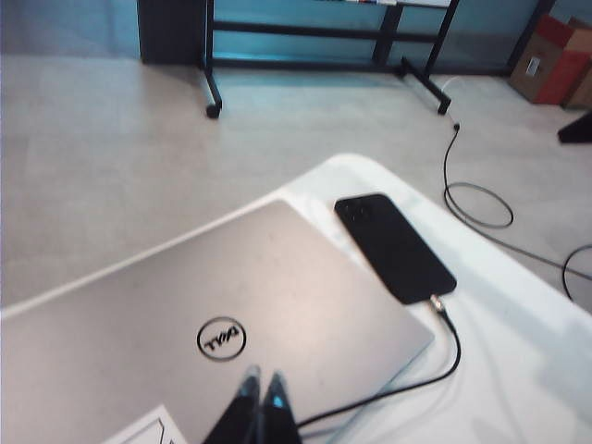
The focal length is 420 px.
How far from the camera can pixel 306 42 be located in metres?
2.390

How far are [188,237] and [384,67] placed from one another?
2.462 meters

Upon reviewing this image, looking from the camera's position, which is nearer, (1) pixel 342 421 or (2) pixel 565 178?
(1) pixel 342 421

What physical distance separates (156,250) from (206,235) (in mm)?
50

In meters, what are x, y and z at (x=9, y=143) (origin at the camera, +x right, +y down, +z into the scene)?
(-1.076, -0.291, 1.540)

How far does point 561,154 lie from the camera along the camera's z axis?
2245 mm

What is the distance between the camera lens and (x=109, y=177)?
1507 millimetres

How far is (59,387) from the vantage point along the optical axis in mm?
300

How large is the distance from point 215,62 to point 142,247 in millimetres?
1341

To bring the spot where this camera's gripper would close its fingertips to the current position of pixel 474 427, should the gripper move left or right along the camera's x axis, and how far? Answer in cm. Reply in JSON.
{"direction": "right", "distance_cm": 15.3}

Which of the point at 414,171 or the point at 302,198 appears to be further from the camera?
the point at 414,171

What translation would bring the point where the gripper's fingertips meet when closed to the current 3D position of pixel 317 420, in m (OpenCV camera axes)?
(0.020, 0.110, 0.222)

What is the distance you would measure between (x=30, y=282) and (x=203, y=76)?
1.409m

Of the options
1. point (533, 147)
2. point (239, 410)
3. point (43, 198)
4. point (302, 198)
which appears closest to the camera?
point (239, 410)

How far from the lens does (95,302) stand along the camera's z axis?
0.353 m

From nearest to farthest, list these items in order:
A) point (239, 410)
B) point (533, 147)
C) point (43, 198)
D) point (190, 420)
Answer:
point (239, 410) → point (190, 420) → point (43, 198) → point (533, 147)

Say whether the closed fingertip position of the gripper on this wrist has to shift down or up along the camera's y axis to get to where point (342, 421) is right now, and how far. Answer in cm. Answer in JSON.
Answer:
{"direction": "down", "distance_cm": 11.2}

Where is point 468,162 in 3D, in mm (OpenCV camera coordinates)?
(791, -293, 2025)

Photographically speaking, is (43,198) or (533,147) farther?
(533,147)

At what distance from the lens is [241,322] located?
0.365 meters

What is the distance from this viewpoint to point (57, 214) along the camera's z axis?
1.340m

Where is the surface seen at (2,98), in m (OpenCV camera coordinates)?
(-1.244, -0.515, 1.733)

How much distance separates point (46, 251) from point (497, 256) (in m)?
1.218

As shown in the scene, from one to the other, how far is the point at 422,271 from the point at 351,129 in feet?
5.571

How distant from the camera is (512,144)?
2236mm

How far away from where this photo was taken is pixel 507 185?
1928 mm

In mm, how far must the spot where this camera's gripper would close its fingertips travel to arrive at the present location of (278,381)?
254
